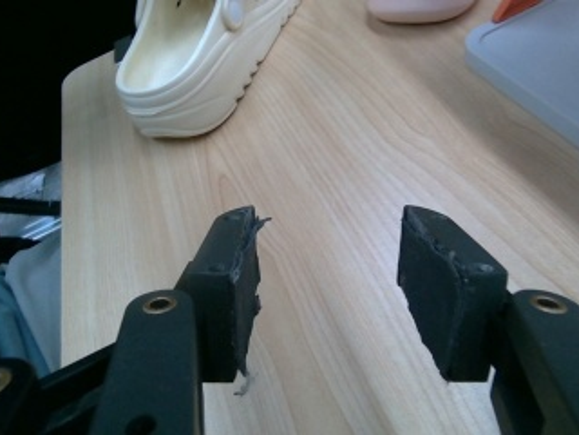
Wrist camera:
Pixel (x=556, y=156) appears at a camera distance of 21.5 centimeters.
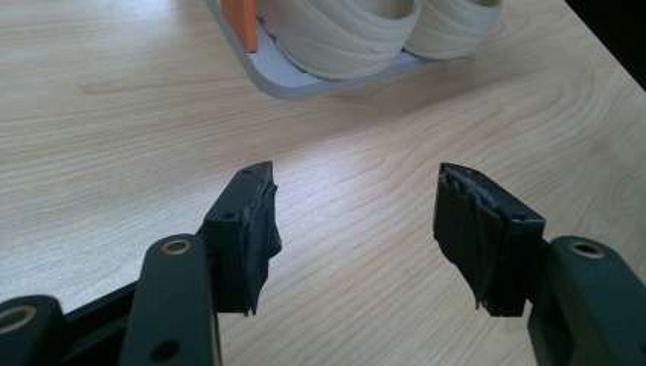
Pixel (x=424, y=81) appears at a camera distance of 27.8 centimeters.
